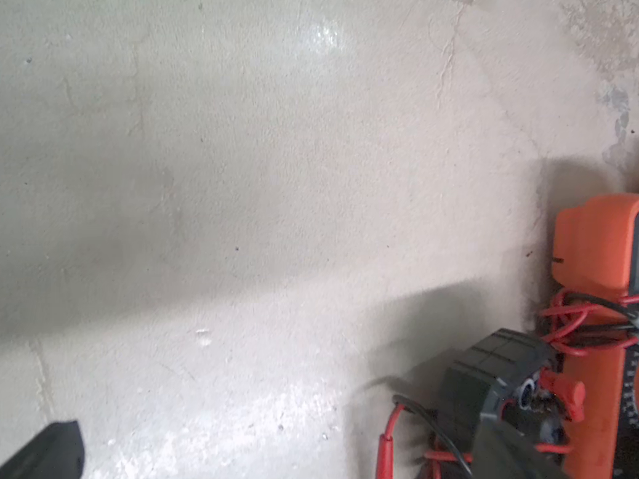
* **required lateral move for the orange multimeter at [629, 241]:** Right.
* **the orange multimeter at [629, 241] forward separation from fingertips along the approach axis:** 0.120m.
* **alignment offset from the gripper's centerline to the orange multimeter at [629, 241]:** Right by 0.177m / down by 0.021m.
